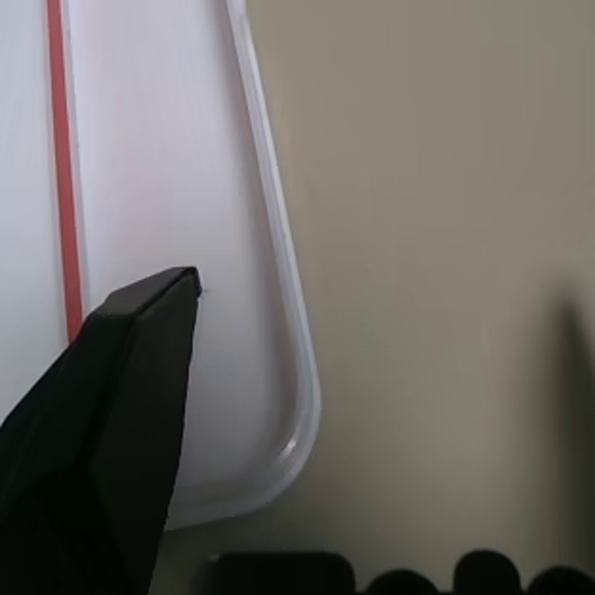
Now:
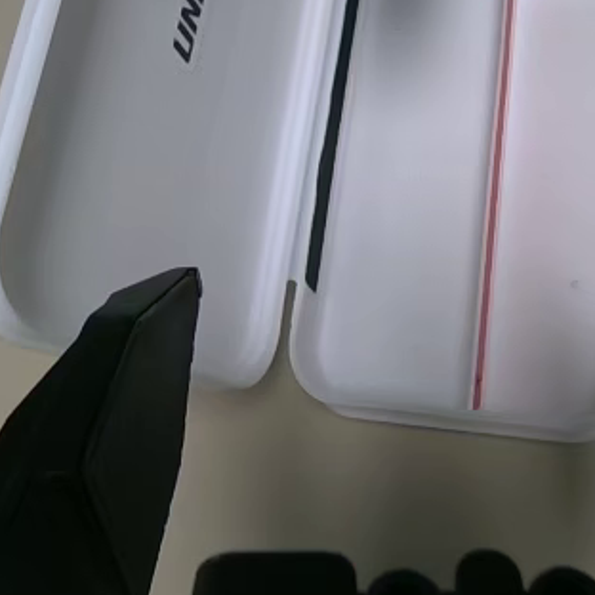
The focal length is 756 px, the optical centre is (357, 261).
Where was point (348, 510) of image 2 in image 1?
out of view
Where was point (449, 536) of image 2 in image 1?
out of view
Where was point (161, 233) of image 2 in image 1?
out of view
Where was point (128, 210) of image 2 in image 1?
out of view
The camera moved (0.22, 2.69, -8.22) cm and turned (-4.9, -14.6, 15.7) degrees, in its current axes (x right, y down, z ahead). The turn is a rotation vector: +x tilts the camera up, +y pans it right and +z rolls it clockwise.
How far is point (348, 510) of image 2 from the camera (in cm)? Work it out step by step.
In image 1: out of view, so can't triangulate
Estimated depth ≈ 18.6 cm
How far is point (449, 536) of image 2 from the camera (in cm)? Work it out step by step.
In image 1: out of view, so can't triangulate
Estimated depth ≈ 17.8 cm
